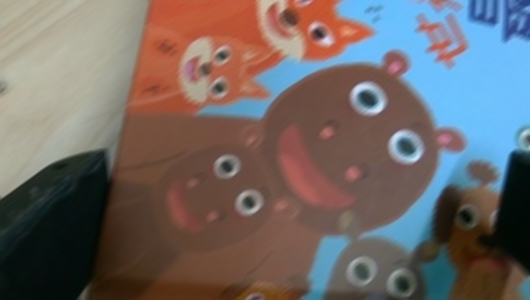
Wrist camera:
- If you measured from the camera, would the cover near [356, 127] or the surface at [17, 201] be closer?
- Pretty sure it's the surface at [17, 201].
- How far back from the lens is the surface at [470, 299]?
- Maybe 8.6cm.
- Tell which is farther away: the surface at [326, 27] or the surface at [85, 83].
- That's the surface at [85, 83].
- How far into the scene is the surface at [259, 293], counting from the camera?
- Somewhere near 8.0cm.
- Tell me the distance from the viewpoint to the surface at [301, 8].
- Roughly 10.1cm.
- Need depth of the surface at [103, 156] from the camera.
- Depth: 8.2cm.
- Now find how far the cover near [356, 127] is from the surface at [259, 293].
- roughly 4.3cm
